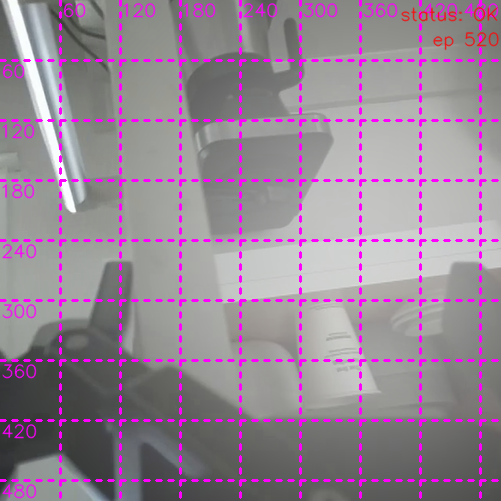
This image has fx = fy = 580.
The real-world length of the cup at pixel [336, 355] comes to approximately 3.9 inches.
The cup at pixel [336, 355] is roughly 2.5 inches across.
